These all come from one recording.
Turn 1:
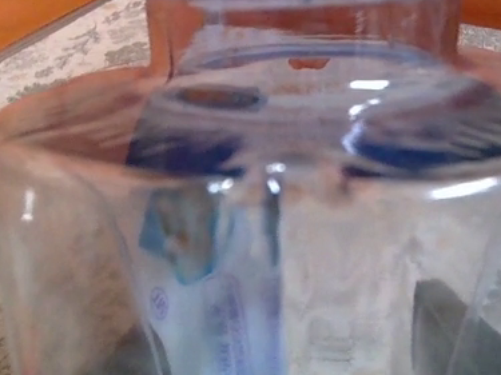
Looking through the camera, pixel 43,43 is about 58.0 centimeters away.
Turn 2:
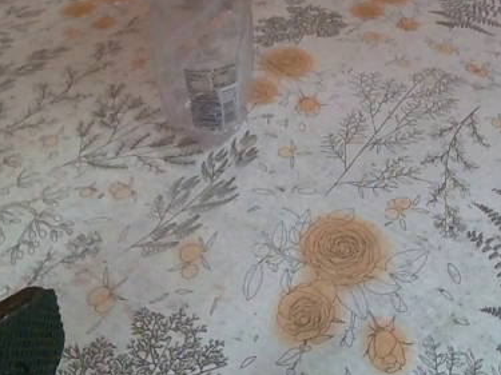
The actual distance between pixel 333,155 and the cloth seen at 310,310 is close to 10.6 centimeters.
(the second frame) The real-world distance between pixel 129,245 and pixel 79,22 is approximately 24.5 centimeters.
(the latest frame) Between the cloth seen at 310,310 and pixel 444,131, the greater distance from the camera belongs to pixel 444,131.
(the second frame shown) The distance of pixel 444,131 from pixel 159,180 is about 18.2 centimeters.
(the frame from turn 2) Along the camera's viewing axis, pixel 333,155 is 31.9 centimeters out.
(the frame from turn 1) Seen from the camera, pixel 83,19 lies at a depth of 61.7 centimeters.
